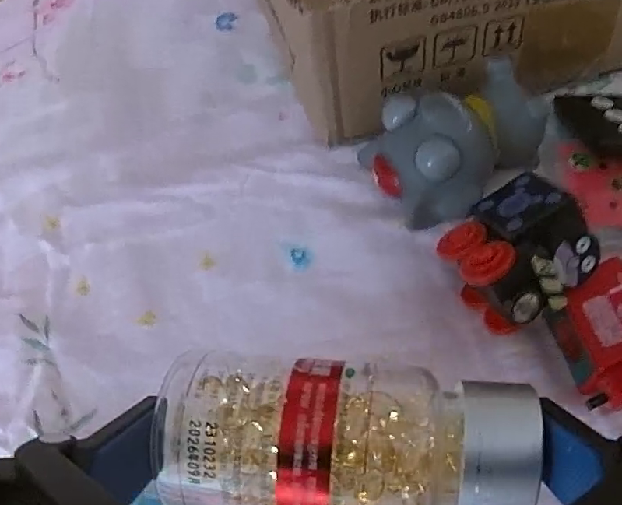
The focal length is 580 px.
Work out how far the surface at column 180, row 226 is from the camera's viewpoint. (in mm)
Roughly 244 millimetres from the viewpoint.

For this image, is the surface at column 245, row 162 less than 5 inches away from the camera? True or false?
False.

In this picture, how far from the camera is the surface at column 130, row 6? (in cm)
Its depth is about 34.8 centimetres.

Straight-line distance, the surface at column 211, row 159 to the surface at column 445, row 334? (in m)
It comes to 0.132 metres.

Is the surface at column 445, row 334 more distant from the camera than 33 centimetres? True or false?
False.

